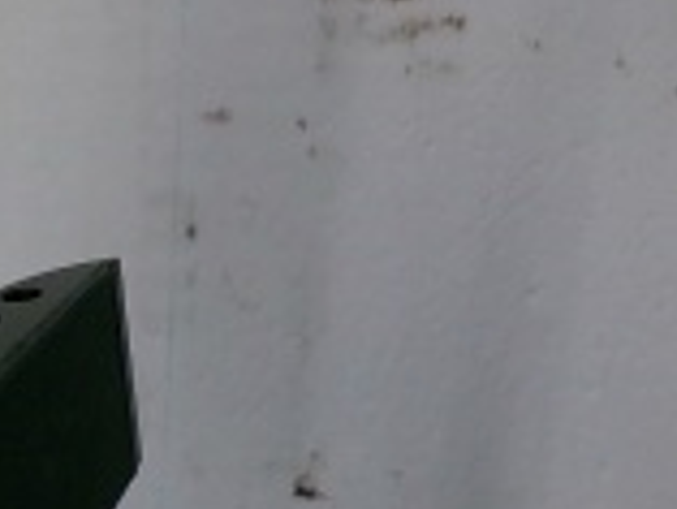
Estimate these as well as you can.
Distance of point <191, 75> from camera < 0.6 m? (yes/no)
Yes.
Compute the depth of point <429, 79> in camera coordinates.
0.25 m.
Estimate the distance from the camera to point <459, 71>.
0.25 m.
Estimate depth: point <178, 148>.
0.26 m.
Taking depth into account, what's the distance between point <200, 118> and point <429, 79>?
0.06 m.
How far is point <472, 135> away from point <459, 71>?
0.02 m.
What's the camera depth reading for point <200, 118>?
0.26 m.
